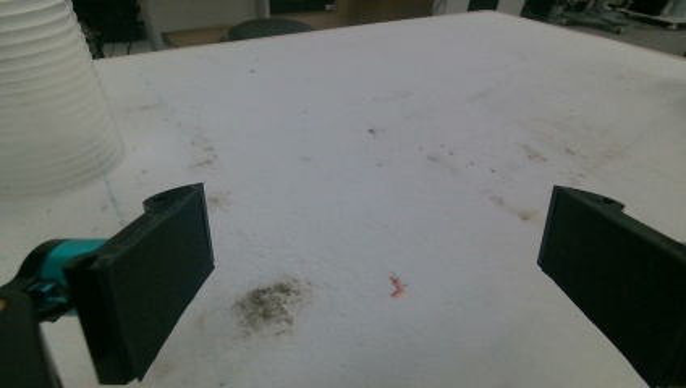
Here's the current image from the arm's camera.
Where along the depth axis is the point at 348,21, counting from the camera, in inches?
104.4

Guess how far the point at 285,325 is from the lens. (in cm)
13.4

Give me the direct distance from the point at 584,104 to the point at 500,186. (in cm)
19.3

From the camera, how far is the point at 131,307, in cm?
6.2

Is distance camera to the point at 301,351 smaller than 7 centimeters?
nope

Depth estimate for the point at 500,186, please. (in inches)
8.4

